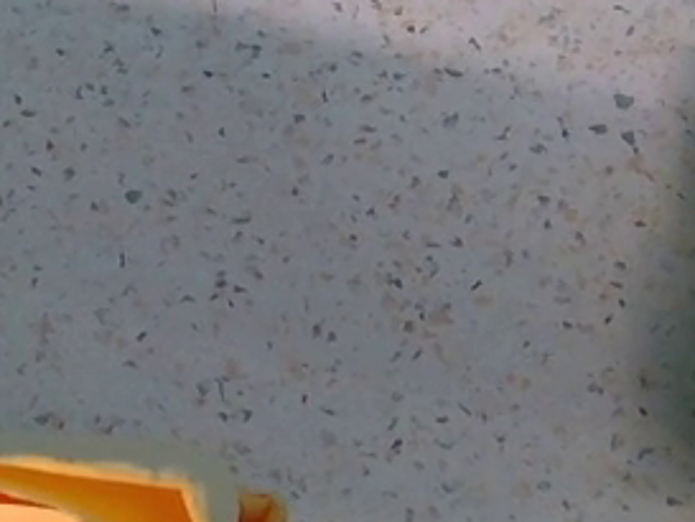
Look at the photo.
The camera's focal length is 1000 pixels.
Depth order question: does point x=57, y=406 come after point x=487, y=77 going away from the camera?
Answer: No.
Determine whether point x=492, y=105 is located at a distance greater than 0.32 m from the camera.
Answer: No.
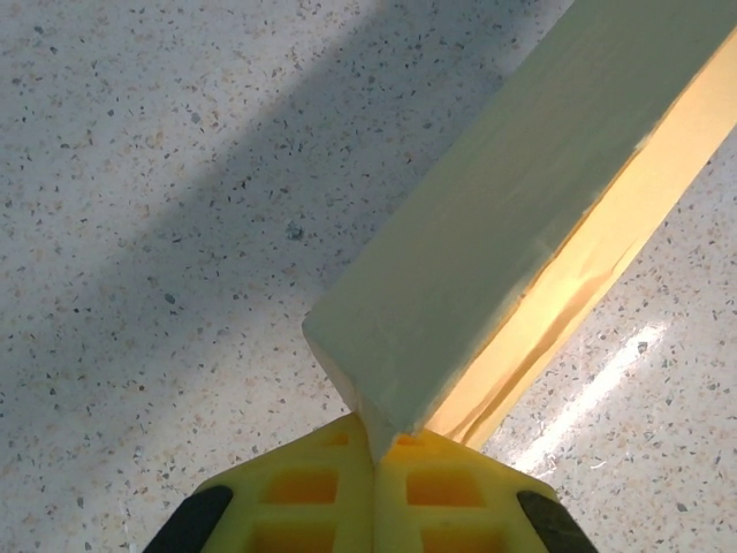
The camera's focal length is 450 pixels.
Depth order question: does point x=291, y=475 come after point x=635, y=324 going away from the camera?
Answer: No.
Determine whether point x=418, y=255 is located at a distance greater than 0.05 m from the camera.
Answer: Yes.
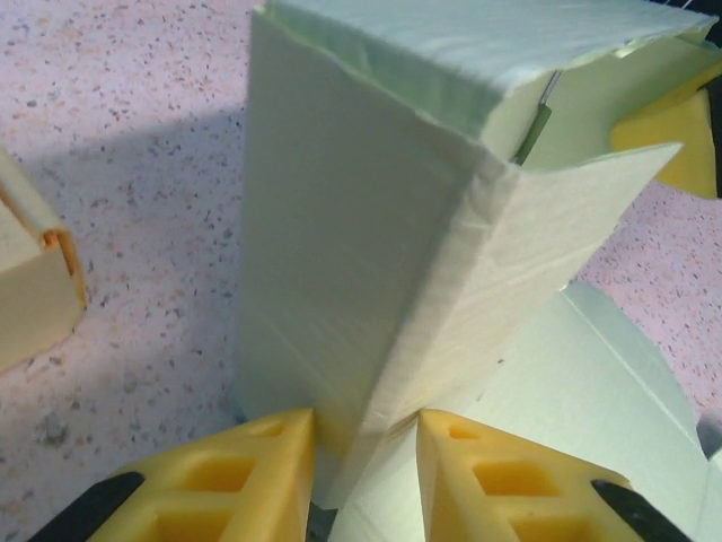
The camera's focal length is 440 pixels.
Depth order question: does point x=700, y=365 come after point x=415, y=356 going away from the camera?
Answer: Yes.
Determine whether point x=280, y=278 is located at a distance greater than 0.1 m from the camera.
Answer: No.
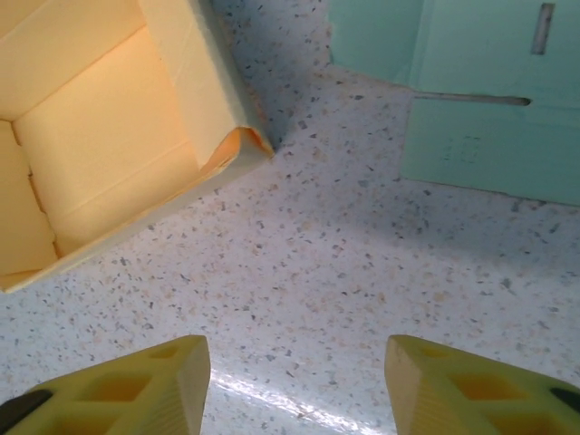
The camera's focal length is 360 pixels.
Depth order question: does point x=14, y=243 come after point x=468, y=263 going away from the camera?
Answer: Yes.
Determine whether point x=103, y=141 is located at a distance greater than 0.3 m from the camera.
Answer: No.
